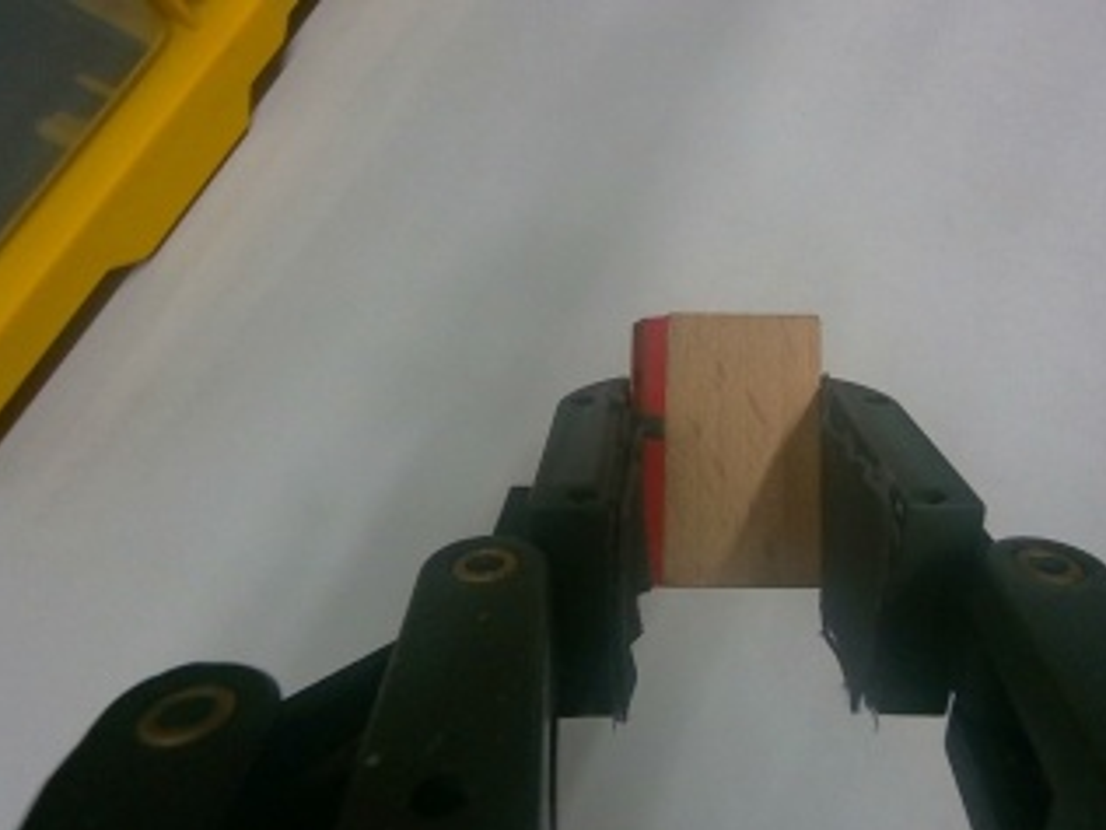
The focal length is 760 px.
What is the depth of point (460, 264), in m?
0.209
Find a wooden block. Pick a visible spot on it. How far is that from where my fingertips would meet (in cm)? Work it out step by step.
Where the fingertips would meet: pixel (716, 471), depth ≈ 11.4 cm
Wooden block: pixel (740, 541), depth ≈ 8.7 cm
Ahead = object depth - fingertip depth = 8.7 - 11.4 = -2.7 cm
Right of the fingertips ≈ 0.1 cm
Down from the fingertips ≈ 0.6 cm
Distance = √(ahead² + right² + down²) = √((-2.7)² + 0.1² + 0.6²) = 2.8 cm
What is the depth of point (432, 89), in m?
0.225
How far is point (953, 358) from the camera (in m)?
0.194
